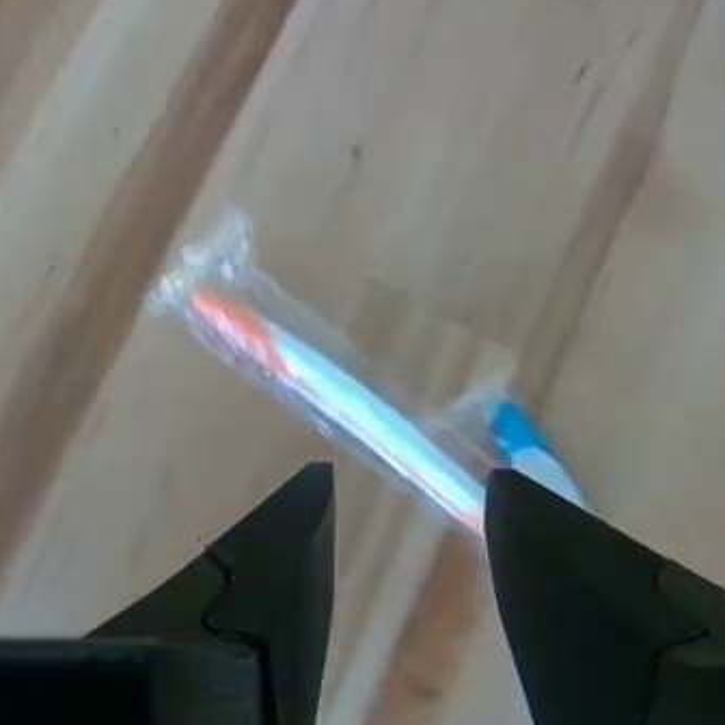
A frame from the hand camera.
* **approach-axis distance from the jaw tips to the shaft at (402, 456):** 51 mm
